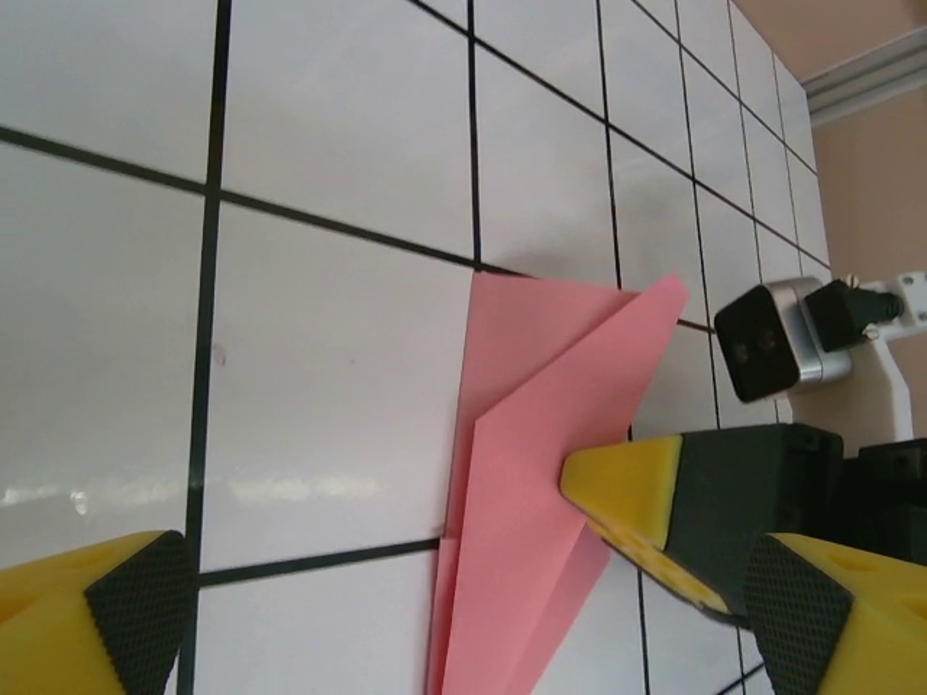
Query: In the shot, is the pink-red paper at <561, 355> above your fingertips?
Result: Yes.
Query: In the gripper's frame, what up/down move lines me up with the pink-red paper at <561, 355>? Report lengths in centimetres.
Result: Down by 3 centimetres.
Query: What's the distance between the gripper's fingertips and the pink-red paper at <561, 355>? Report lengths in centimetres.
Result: Approximately 14 centimetres.
